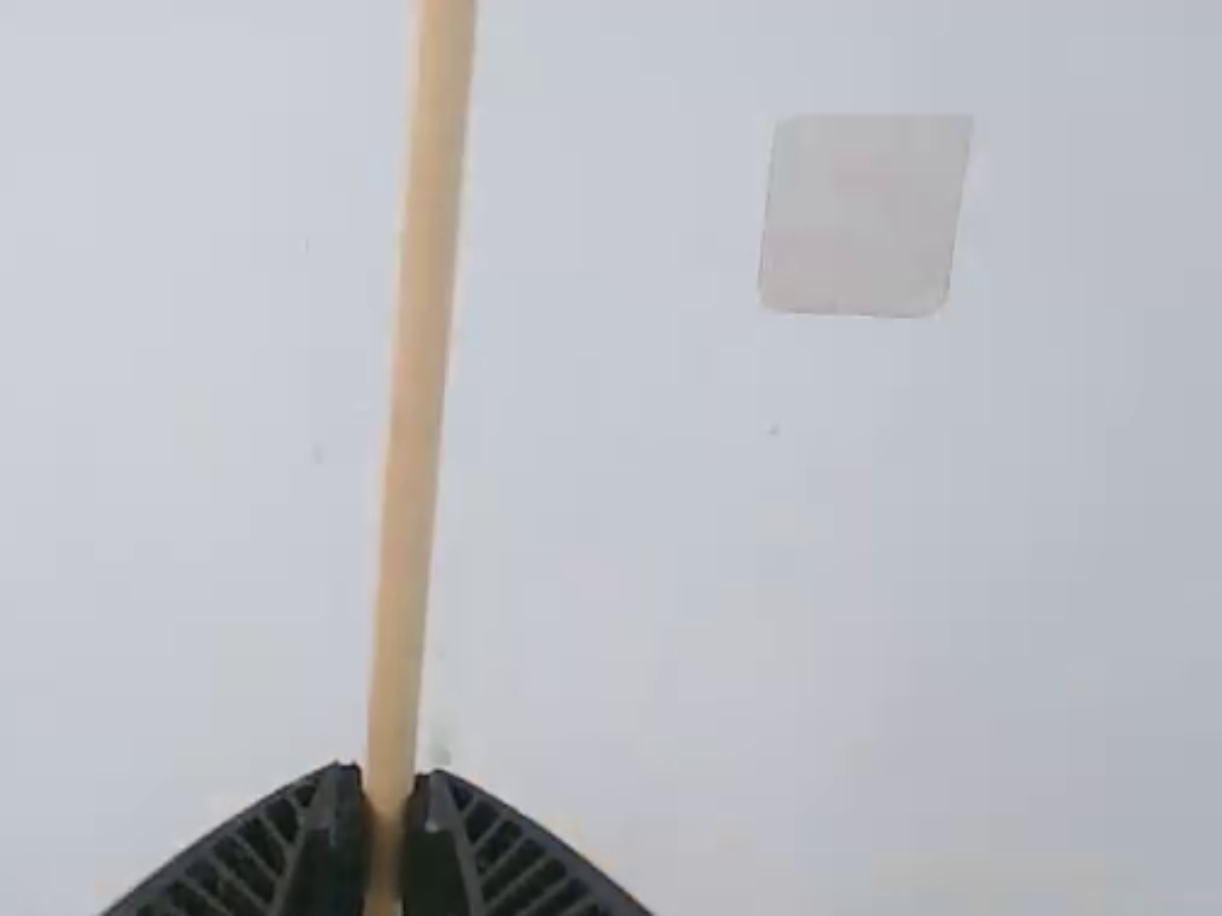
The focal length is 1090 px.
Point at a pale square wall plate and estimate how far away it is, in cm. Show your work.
Pixel: (863, 217)
Opposite edges: (856, 315), (871, 116)
Size in the image = sqrt((871 - 856)**2 + (315 - 116)**2) = 200 px
Actual size ~ 5.7 cm
Distance from the camera = focal length * actual size / size in the image = 1090 * 5.7 / 200 = 31.1 cm
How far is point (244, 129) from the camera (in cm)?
37.5
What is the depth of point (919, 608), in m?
0.356
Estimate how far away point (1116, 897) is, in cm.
36.1
